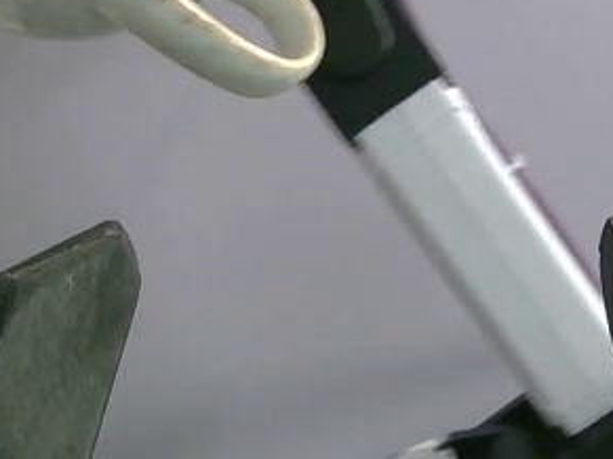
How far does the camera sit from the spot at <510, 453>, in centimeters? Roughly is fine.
About 40 cm.
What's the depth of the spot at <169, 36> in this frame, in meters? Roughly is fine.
The depth is 0.19 m.
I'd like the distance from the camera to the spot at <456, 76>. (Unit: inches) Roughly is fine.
Depth: 25 in.
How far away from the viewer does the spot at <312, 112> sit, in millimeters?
It's about 654 mm away.
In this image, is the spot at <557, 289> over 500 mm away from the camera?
No
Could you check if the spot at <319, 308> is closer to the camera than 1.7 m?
Yes
